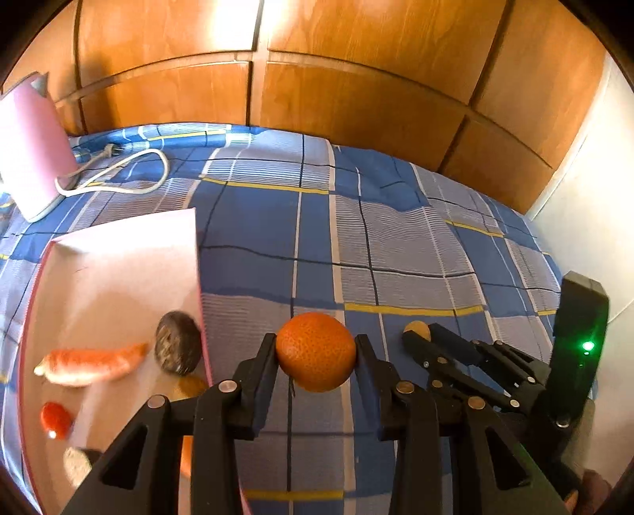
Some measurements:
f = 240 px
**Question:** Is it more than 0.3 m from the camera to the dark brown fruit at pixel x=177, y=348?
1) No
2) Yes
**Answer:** 1

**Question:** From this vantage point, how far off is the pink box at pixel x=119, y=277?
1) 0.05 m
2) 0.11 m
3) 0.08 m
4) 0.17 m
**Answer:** 4

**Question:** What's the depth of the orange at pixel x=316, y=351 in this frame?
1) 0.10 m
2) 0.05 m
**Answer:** 1

